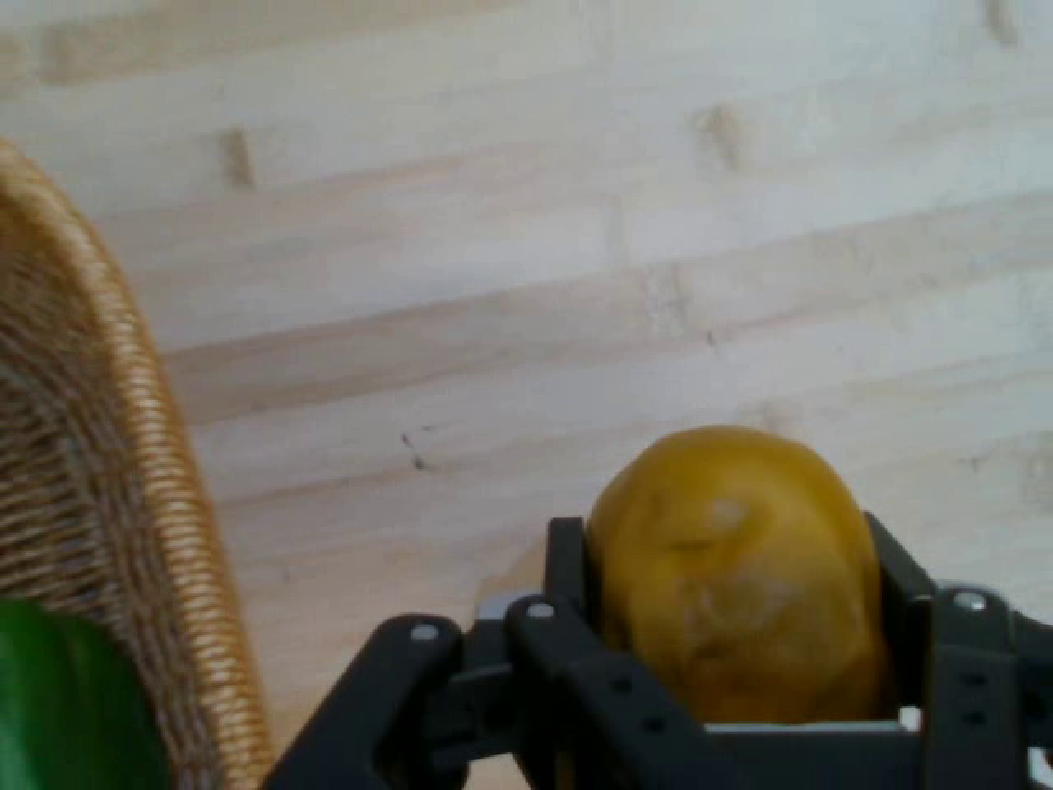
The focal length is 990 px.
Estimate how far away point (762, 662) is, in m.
0.141
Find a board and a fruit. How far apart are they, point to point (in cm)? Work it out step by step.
Board: pixel (496, 247), depth ≈ 31.1 cm
Fruit: pixel (736, 570), depth ≈ 14.5 cm
Offset in the image plane ≈ 8.2 cm
Depth offset = 31.1 - 14.5 = 16.6 cm
Total distance = sqrt(offset in the image plane^2 + depth offset^2) = sqrt(8.2^2 + 16.6^2) = 18.5 cm
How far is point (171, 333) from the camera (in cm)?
30.6
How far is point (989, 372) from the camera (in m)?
0.297
